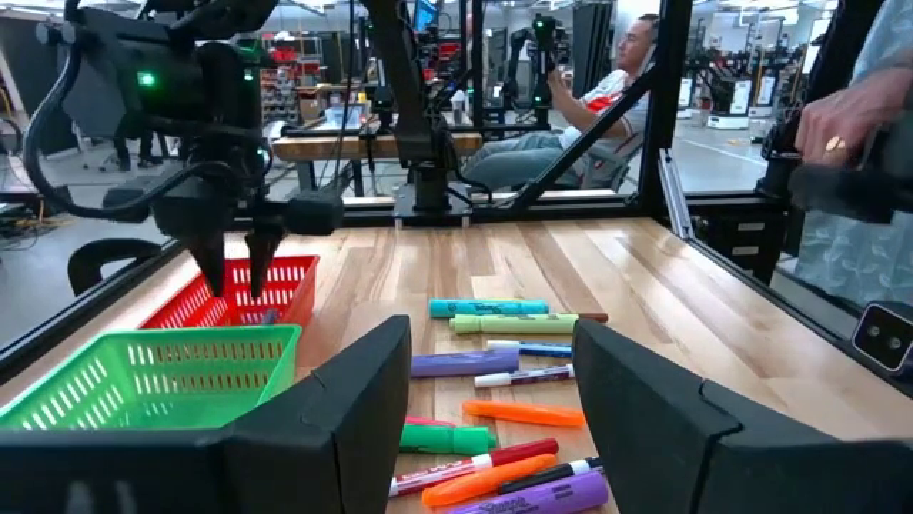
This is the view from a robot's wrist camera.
the green basket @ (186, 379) approach depth from the jaw tips: 20.7 cm
sideways offset of the teal marker @ (445, 307) from fingertips: Left by 2.5 cm
the green basket sideways distance from gripper: Left by 22.4 cm
the green basket height off gripper centerline, wrist view: Down by 15.2 cm
the teal marker @ (445, 307) range from camera: 47.5 cm
